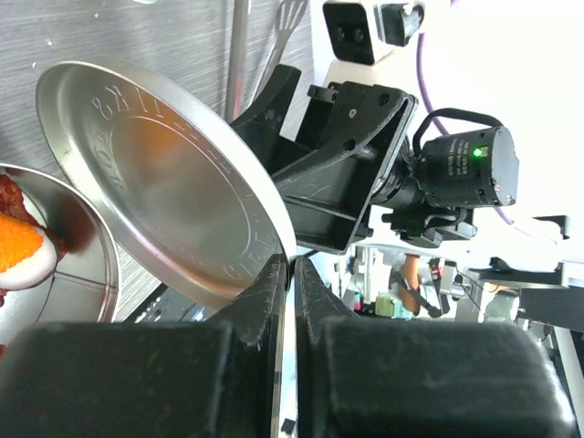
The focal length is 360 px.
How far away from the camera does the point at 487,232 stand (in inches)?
15.44

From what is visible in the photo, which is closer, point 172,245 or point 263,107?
point 172,245

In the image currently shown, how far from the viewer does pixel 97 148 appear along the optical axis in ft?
0.541

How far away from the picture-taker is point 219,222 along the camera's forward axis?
6.29 inches

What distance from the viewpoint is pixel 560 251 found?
0.440 meters

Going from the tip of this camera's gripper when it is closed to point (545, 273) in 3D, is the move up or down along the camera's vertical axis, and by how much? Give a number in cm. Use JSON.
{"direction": "down", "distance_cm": 5.0}

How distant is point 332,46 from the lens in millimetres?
255

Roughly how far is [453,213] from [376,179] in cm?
15.3

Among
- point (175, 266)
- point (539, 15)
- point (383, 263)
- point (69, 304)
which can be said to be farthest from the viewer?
point (383, 263)

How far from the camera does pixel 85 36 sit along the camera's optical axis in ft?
0.800

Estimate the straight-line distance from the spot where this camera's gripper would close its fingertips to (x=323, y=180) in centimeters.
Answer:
7.0

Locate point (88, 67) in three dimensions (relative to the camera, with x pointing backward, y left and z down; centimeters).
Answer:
(-12.1, 6.9, -5.2)

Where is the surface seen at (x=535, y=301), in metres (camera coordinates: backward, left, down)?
(-0.888, -0.609, 0.203)

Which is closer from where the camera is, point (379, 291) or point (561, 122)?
point (561, 122)

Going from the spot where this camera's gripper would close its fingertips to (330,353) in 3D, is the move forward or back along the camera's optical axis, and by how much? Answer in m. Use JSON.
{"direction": "back", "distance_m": 0.115}

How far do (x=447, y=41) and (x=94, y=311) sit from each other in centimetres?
65.4

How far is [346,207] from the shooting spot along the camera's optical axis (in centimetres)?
21.6

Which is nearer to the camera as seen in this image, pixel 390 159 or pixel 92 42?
pixel 390 159

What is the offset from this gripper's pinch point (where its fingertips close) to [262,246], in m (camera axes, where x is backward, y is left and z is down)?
(-0.003, 0.010, -0.006)

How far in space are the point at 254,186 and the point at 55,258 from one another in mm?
145

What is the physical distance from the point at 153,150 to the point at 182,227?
4.4 cm

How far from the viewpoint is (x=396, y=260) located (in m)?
1.434

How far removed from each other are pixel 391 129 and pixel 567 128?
0.599 m

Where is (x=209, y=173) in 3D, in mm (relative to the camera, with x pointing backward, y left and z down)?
(-141, 32, -18)

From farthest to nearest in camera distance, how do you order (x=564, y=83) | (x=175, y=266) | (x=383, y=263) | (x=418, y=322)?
(x=383, y=263), (x=564, y=83), (x=175, y=266), (x=418, y=322)

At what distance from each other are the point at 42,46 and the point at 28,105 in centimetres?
3.9

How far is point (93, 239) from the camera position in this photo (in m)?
0.207
